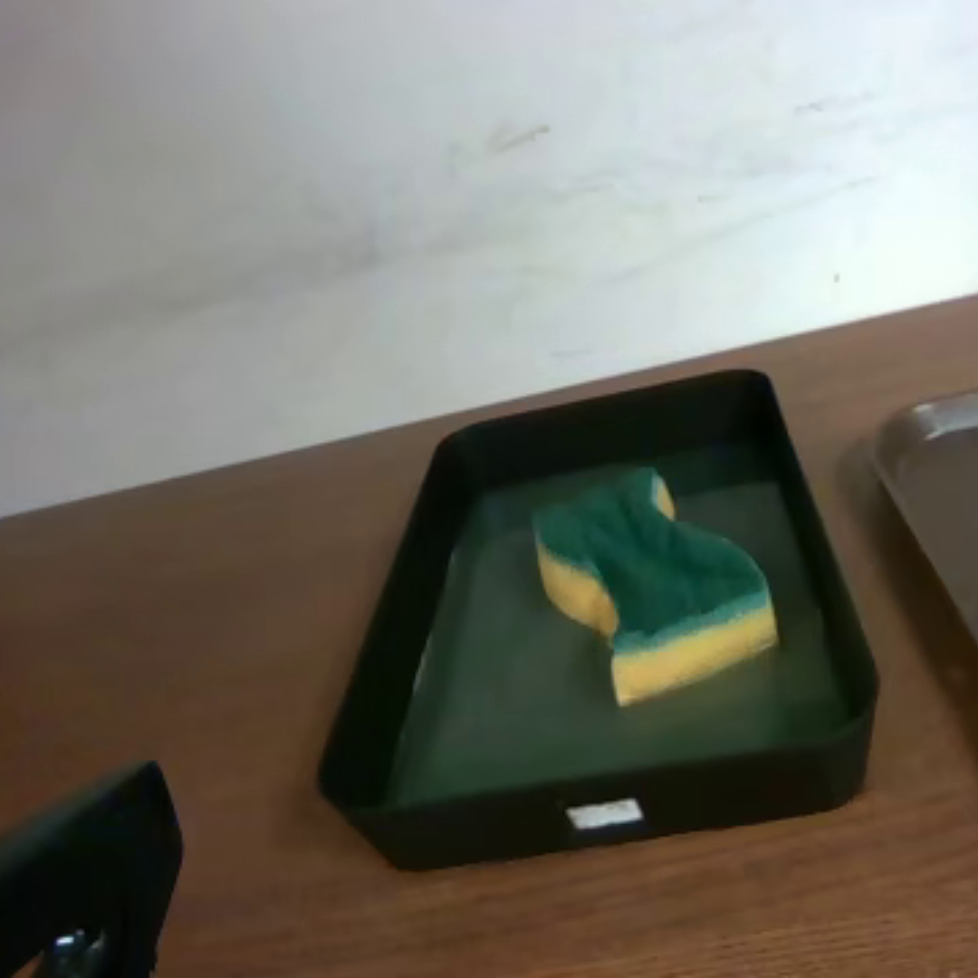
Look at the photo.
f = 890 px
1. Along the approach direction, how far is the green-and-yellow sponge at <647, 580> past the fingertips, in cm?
~23.5 cm
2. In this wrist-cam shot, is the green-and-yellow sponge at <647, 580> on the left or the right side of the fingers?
Right
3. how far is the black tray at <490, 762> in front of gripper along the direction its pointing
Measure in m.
~0.182 m
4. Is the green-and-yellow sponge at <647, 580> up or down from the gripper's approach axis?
Down
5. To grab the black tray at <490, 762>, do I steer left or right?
Left
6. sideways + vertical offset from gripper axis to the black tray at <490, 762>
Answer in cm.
Left 4.8 cm; down 16.5 cm
